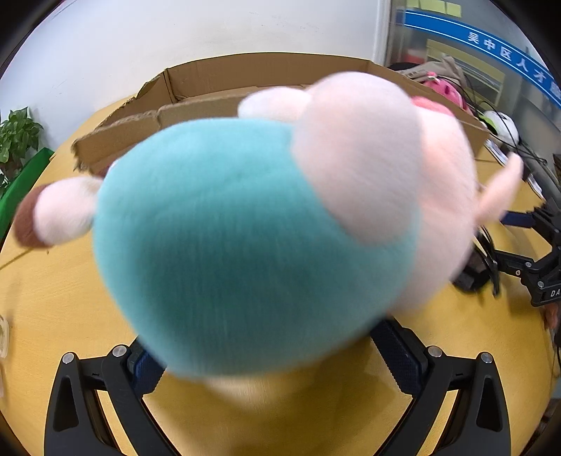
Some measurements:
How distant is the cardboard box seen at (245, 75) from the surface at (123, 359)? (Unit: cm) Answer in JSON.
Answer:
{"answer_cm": 41.5}
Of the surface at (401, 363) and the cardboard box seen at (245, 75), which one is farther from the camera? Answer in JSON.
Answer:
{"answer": "cardboard box seen at (245, 75)"}
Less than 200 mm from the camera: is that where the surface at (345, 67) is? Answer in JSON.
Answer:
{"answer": false}
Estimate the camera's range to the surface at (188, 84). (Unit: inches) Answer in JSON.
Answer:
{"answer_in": 11.2}
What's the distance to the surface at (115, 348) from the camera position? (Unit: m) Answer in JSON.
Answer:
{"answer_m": 0.061}
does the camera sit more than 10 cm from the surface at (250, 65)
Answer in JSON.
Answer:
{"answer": true}
